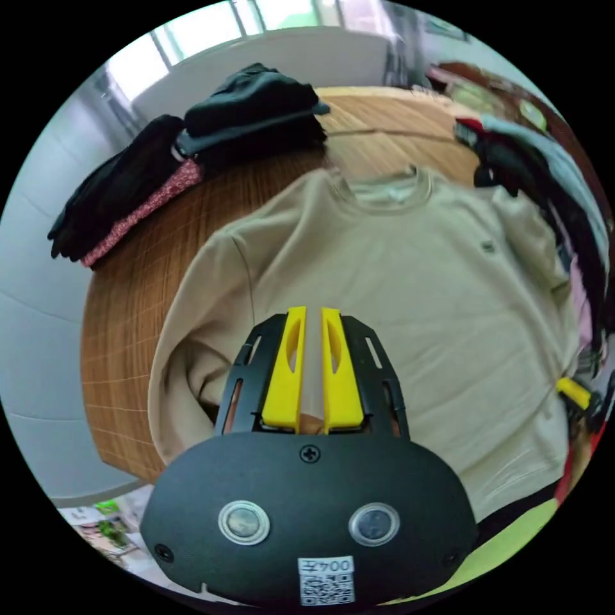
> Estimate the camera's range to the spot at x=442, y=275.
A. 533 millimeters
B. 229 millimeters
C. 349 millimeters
B
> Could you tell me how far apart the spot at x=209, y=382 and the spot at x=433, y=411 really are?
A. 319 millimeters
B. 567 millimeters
A
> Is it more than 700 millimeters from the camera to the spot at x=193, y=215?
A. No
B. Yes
A
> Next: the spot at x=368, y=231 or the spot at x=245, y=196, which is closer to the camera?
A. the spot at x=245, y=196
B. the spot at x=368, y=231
B
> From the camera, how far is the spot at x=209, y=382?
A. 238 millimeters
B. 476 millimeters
A
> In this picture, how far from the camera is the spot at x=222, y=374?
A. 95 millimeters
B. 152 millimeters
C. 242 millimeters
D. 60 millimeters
C
